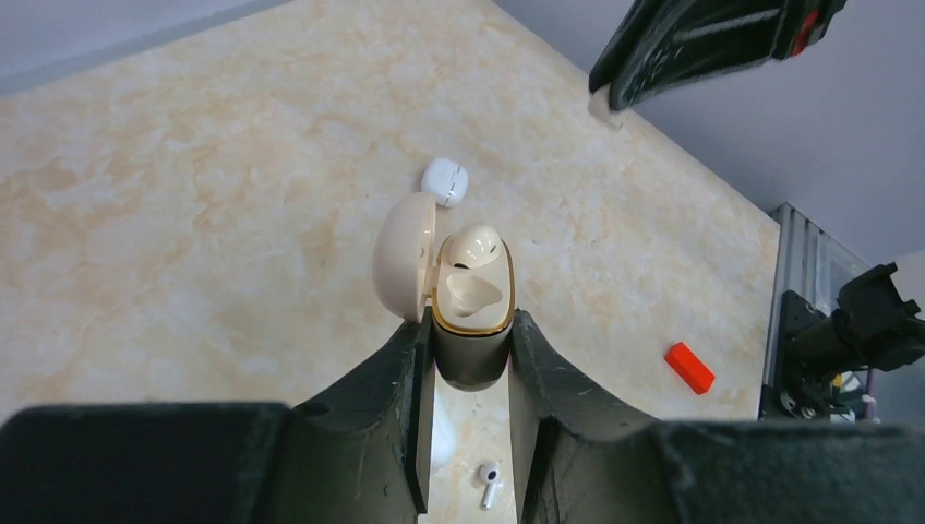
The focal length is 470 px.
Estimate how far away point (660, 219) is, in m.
0.617
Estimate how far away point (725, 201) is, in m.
0.709
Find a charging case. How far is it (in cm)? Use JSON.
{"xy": [470, 294], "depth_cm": 12.8}
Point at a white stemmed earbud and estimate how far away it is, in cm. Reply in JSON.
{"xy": [473, 253], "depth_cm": 13.5}
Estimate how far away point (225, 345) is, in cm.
33.1
